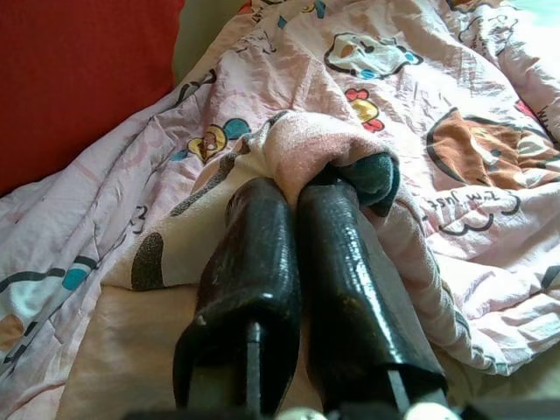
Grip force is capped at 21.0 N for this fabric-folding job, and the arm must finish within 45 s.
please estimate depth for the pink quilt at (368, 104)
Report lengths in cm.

61.5 cm.

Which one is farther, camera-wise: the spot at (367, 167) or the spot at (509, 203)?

The spot at (509, 203).

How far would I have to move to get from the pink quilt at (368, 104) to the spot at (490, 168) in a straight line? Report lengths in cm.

22.6 cm.

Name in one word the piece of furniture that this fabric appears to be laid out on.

Bed

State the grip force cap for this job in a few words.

21.0 N

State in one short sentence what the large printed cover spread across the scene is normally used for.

It is used to keep a person warm in bed.

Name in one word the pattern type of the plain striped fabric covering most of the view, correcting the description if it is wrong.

Cartoon

